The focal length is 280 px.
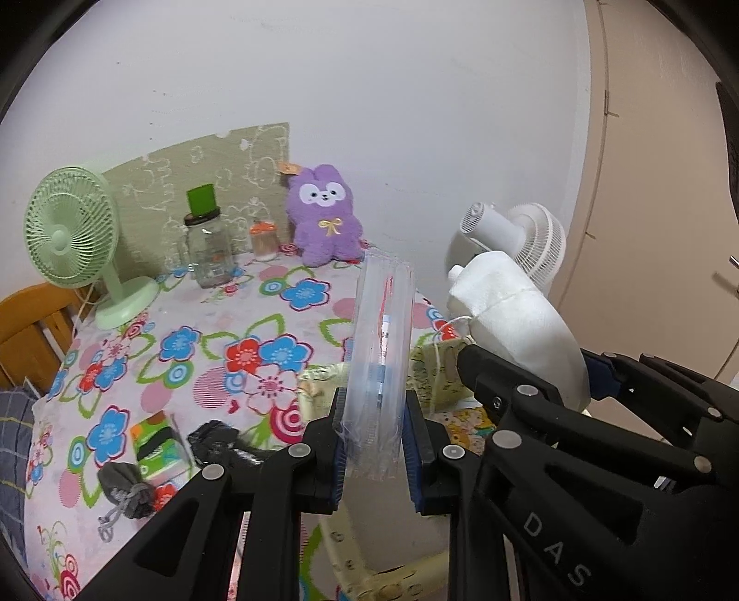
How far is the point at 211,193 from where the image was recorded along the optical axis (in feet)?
1.291

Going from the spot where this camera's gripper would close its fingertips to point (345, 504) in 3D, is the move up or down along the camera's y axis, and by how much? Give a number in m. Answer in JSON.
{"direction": "down", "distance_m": 0.113}

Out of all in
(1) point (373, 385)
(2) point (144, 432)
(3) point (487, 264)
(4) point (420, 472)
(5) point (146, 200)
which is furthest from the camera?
(5) point (146, 200)

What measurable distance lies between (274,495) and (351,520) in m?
0.172

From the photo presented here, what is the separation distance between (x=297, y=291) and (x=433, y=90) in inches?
22.88

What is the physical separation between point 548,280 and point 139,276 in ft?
3.217

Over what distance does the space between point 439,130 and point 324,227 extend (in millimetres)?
409

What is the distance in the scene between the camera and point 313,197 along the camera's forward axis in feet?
1.649

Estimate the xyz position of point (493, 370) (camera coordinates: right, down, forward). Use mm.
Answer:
(46, 18, 100)

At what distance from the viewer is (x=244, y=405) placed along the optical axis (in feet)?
0.924

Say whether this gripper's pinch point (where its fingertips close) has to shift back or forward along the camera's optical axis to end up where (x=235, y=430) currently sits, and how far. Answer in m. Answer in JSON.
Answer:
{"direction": "forward", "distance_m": 0.085}

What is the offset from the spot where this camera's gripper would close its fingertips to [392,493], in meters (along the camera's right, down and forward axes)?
(0.017, 0.107, 0.076)

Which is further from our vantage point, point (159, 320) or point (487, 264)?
point (159, 320)

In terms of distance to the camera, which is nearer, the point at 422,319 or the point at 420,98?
the point at 422,319

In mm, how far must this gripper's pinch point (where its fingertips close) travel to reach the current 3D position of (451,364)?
119

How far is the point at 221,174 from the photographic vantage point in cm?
47.7

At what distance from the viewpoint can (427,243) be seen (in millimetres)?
779

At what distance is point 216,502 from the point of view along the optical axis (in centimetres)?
5.1

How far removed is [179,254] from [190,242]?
17.2 cm

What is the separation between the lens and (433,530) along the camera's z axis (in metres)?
0.179

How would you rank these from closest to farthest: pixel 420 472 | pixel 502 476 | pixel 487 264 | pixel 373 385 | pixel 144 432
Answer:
1. pixel 502 476
2. pixel 420 472
3. pixel 373 385
4. pixel 487 264
5. pixel 144 432

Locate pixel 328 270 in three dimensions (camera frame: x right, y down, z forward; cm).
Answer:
(-8.2, -9.7, 51.9)

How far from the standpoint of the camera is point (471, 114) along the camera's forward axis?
57.2cm

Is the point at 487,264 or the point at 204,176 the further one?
the point at 204,176

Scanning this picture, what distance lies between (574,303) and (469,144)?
0.792 m

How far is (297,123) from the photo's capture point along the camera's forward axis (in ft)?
1.552

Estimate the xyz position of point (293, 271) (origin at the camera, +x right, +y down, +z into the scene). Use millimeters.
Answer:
(-148, -98, 516)
